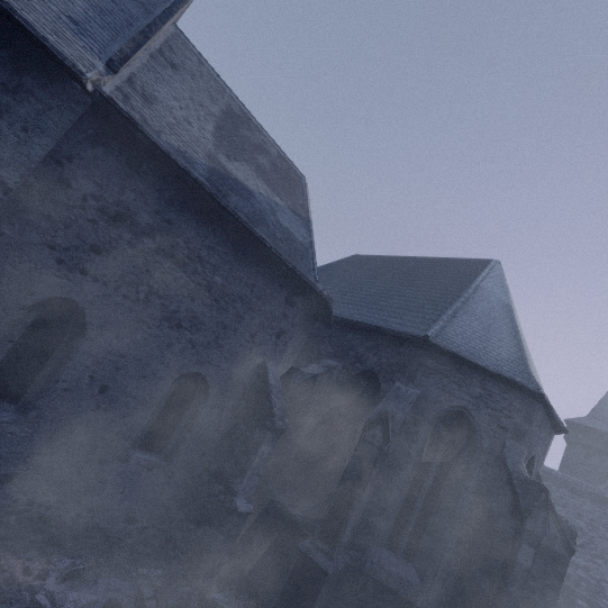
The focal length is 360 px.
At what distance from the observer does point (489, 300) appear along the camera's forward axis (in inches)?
430

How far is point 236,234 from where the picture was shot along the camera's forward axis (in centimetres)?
798

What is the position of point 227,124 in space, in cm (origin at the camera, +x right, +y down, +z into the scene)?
(-207, -486, 972)

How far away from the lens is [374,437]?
7.38 meters

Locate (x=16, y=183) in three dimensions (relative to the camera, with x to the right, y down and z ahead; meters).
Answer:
(-4.25, -1.78, 5.26)

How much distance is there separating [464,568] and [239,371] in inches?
247

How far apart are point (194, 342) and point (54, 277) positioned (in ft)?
9.23

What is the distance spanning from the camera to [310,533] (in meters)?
7.96

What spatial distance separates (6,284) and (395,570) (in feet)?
30.2

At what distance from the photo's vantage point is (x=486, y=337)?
9.66m

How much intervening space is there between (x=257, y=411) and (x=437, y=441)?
4.43m

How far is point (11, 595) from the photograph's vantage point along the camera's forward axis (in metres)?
4.79

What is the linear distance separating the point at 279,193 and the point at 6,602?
31.7 ft

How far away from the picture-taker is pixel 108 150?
20.5 ft

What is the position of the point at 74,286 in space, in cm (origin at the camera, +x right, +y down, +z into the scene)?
(-398, -31, 618)

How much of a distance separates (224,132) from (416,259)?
9.14m

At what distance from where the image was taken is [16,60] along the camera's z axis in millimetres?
5112

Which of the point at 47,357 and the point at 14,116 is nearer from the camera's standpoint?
the point at 14,116

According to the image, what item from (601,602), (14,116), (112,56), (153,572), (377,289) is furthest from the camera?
(601,602)

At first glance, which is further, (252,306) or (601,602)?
(601,602)

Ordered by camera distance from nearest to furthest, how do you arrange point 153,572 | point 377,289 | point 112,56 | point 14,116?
point 14,116 → point 112,56 → point 153,572 → point 377,289

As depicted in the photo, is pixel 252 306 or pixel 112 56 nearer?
pixel 112 56

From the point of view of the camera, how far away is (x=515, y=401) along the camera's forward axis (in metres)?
8.50
